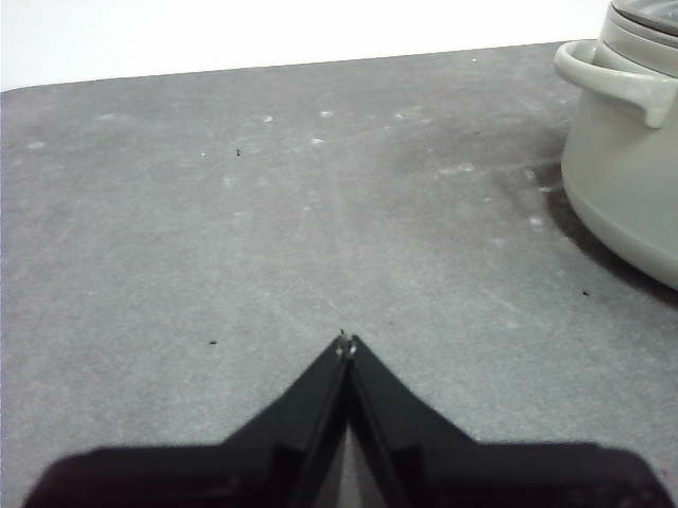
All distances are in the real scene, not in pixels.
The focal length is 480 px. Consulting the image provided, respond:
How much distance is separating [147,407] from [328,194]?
0.217 m

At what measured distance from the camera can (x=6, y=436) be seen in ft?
0.748

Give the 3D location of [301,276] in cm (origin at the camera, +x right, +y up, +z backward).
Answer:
(-3.0, -1.4, -31.1)

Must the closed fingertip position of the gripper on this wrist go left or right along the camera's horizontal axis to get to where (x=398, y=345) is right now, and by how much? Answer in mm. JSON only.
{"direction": "right", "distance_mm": 28}

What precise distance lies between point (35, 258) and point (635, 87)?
0.380 metres

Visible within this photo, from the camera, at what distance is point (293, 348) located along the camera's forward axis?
0.865 ft

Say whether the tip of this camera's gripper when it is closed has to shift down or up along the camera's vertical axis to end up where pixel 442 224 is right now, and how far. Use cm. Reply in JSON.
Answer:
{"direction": "up", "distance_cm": 4.9}

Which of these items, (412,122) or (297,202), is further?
(412,122)

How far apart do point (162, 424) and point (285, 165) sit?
0.869 ft

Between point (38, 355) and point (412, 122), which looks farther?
point (412, 122)

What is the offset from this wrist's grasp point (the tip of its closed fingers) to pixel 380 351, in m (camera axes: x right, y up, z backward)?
(0.018, -0.026, -0.127)

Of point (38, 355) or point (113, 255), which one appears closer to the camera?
point (38, 355)

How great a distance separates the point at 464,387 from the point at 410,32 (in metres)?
0.597

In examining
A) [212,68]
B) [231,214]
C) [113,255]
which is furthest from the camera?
[212,68]

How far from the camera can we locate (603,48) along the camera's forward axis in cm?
27.2

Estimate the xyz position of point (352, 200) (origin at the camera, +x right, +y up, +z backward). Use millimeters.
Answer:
(4, 43, -385)

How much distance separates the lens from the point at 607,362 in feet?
0.813

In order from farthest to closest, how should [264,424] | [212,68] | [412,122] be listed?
1. [212,68]
2. [412,122]
3. [264,424]

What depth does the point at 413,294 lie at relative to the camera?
0.294m

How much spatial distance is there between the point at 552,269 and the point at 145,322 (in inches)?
9.94

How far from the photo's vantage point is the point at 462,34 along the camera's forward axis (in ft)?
2.315

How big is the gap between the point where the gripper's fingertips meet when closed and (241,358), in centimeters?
14.2

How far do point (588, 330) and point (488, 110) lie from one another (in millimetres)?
320

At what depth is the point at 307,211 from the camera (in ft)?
1.227

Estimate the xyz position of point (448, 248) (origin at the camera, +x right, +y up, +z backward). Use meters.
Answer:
(0.070, 0.004, -0.330)

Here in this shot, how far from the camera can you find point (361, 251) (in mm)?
330

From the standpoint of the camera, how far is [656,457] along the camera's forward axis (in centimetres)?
20.7
